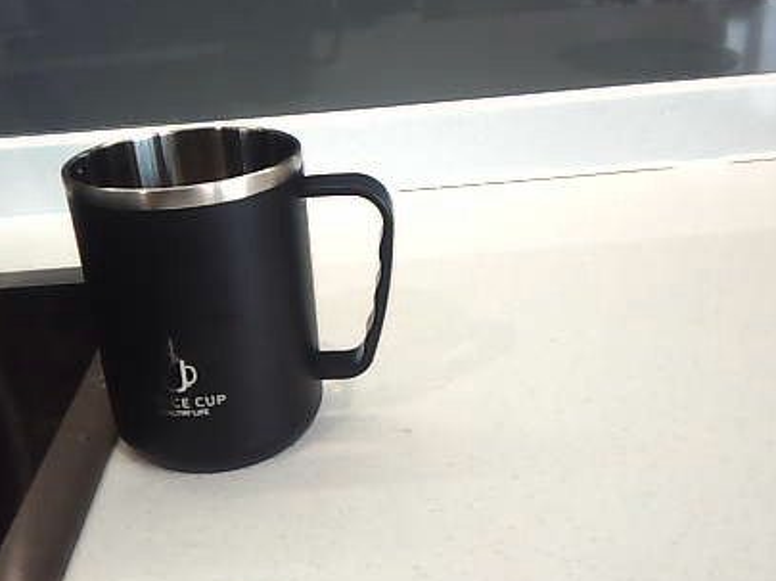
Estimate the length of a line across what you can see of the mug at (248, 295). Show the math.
Real size: about 12.6 cm
Edge pixels: (213, 127), (281, 448)
Size in the image = sqrt((281 - 213)^2 + (448 - 127)^2) = 328 px
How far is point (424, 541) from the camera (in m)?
0.28
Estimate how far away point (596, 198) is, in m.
0.56
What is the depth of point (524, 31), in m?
0.59
